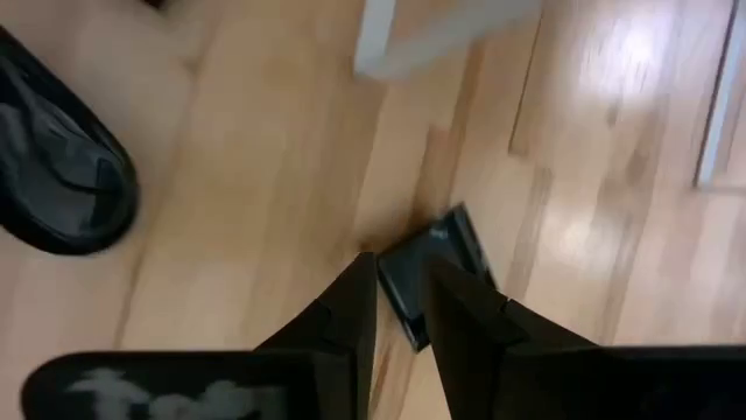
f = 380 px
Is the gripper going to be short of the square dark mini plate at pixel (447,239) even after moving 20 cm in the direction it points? no
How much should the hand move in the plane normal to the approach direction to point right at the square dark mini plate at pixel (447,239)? 3.2 cm right, then 3.7 cm down
